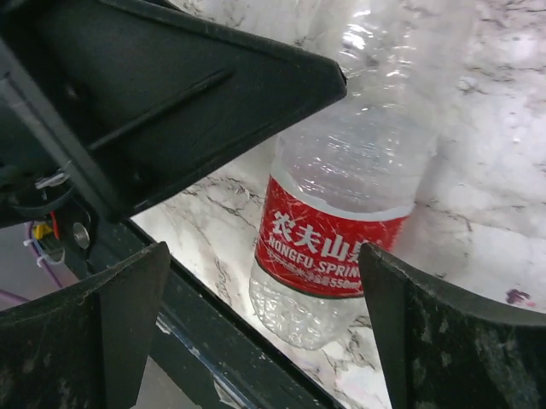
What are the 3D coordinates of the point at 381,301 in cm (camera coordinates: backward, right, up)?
(-11.6, 3.7, -3.3)

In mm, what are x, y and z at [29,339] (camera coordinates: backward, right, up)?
(-66, -49, -27)

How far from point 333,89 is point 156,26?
0.183 ft

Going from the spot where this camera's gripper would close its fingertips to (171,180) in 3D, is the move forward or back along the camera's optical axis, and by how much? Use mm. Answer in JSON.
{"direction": "back", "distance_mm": 38}

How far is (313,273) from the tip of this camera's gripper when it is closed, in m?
0.030

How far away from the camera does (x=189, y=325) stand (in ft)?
1.021

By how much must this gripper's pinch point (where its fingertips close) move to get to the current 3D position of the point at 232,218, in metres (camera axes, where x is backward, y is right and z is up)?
(-0.100, -0.026, 0.011)

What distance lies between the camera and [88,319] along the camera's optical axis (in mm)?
86

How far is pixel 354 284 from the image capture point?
16.3 centimetres

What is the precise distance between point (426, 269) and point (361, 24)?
0.439 feet

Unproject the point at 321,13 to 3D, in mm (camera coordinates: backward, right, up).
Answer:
(-177, 24, 104)

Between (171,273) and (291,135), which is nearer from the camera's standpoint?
(291,135)

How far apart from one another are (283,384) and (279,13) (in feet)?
0.863

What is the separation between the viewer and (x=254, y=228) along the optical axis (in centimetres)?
24.0

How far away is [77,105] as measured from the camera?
99mm

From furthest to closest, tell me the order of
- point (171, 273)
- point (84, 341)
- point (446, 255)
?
point (171, 273), point (446, 255), point (84, 341)

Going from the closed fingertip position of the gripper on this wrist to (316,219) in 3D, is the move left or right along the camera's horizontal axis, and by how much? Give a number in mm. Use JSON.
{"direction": "right", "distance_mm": 24}

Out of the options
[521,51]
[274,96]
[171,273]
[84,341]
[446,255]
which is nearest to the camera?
[84,341]

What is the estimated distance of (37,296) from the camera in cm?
46.7

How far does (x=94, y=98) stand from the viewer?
0.103 metres

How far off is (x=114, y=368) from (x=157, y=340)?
0.267 meters

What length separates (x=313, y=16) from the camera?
0.590ft

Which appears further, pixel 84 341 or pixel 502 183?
pixel 502 183

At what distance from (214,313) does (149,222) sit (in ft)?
0.330

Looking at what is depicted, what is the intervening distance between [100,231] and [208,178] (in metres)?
0.176

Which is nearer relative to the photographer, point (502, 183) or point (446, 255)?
point (502, 183)

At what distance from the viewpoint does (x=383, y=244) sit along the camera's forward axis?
15.7 cm
